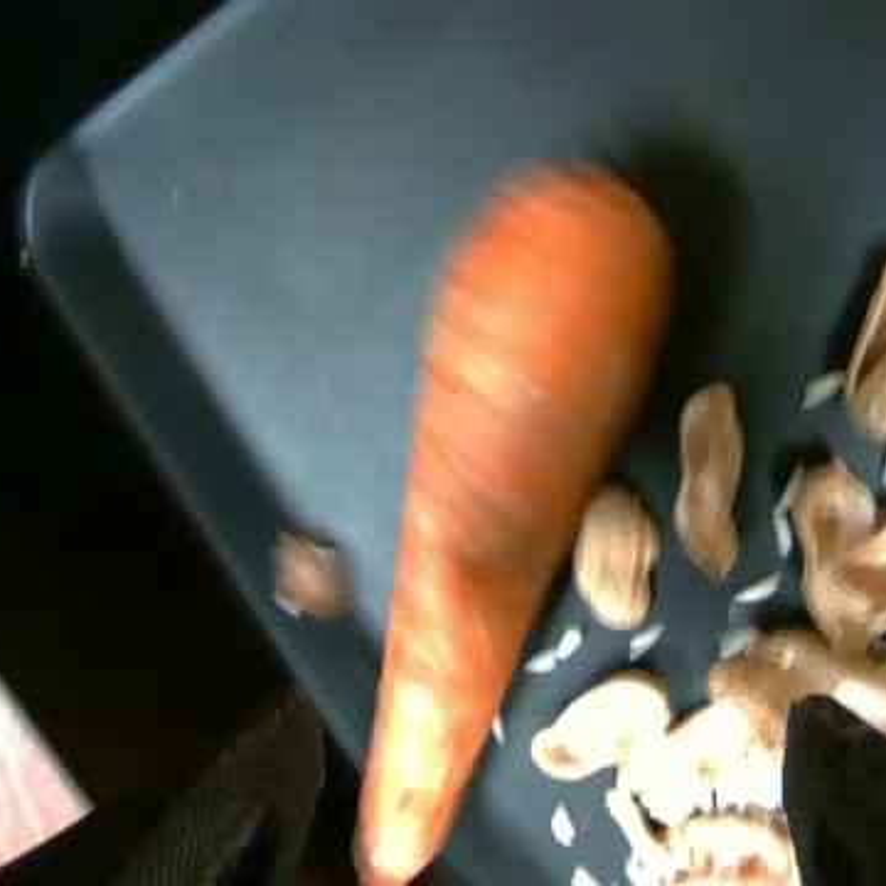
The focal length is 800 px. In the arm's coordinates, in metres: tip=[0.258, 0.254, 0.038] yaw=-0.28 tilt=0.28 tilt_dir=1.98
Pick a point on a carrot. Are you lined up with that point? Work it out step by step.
Carrot: pixel (554, 294)
Spot straight below the gripper: (590, 597)
Gap right in the image ≈ -0.004 m
Gap up in the image ≈ 0.050 m
Image right, in the arm's axes = (cos(yaw), sin(yaw)) = (cos(-0.28), sin(-0.28)) = (0.961, -0.276)
Image up, in the arm's axes = (-sin(yaw), cos(yaw)) = (0.276, 0.961)
Move = gap right × image right + gap up × image up = -0.004 × (0.961, -0.276) + 0.050 × (0.276, 0.961) = (0.010, 0.049) m
Target = tip + move = (0.258, 0.254) + (0.010, 0.049) = (0.268, 0.303) m
Length of the move = √(0.010² + 0.049²) = 0.050 m
Lined up (within 0.02 m)? 0.050 ≥ 0.02, so no
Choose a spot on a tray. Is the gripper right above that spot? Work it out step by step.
Tray: pixel (828, 131)
Spot straight below the gripper: (590, 597)
Gap right in the image ≈ 0.031 m
Gap up in the image ≈ 0.071 m
Image right, in the arm's axes = (cos(yaw), sin(yaw)) = (cos(-0.28), sin(-0.28)) = (0.961, -0.276)
Image up, in the arm's axes = (-sin(yaw), cos(yaw)) = (0.276, 0.961)
Move = gap right × image right + gap up × image up = 0.031 × (0.961, -0.276) + 0.071 × (0.276, 0.961) = (0.049, 0.060) m
Target = tip + move = (0.258, 0.254) + (0.049, 0.060) = (0.307, 0.314) m
Length of the move = √(0.049² + 0.060²) = 0.077 m
Lined up (within 0.02 m)? 0.077 ≥ 0.02, so no
